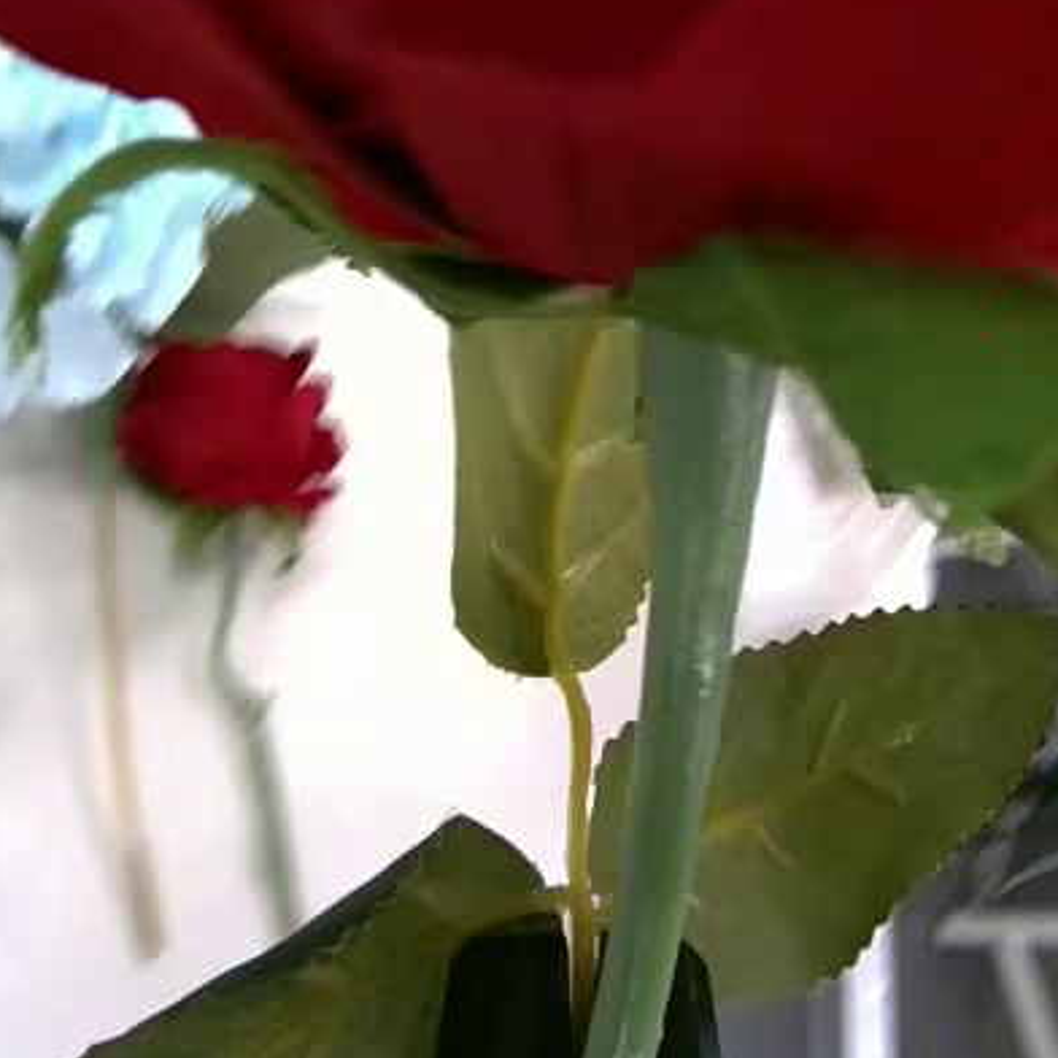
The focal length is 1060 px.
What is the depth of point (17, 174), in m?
0.300
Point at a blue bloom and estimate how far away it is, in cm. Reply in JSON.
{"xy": [4, 144], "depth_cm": 30.1}
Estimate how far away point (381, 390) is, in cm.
51.3
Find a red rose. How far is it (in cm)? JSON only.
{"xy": [211, 425], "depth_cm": 37.1}
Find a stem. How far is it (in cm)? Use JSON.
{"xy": [252, 713], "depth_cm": 41.2}
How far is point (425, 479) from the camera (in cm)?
52.0
